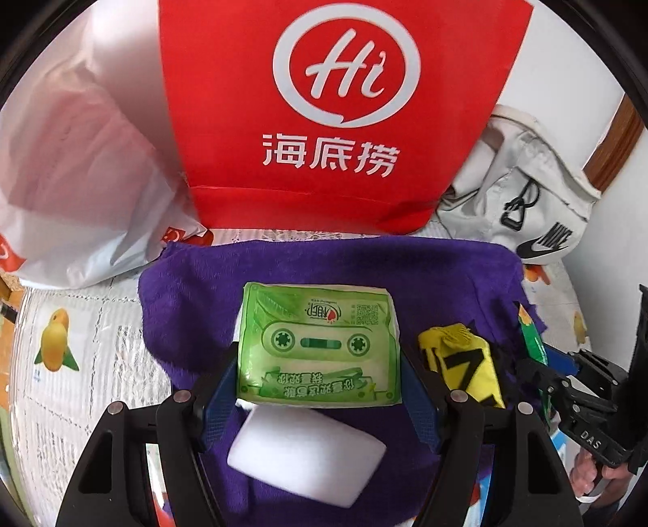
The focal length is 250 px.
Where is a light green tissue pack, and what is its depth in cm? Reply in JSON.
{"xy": [318, 344], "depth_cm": 9.9}
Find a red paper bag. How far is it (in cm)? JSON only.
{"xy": [325, 101], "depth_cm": 12.2}
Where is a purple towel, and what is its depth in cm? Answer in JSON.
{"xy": [194, 308], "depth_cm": 15.7}
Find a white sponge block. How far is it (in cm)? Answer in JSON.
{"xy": [306, 456], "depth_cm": 11.0}
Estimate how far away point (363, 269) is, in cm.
20.6
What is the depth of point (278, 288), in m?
0.109
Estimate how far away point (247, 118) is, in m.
0.128
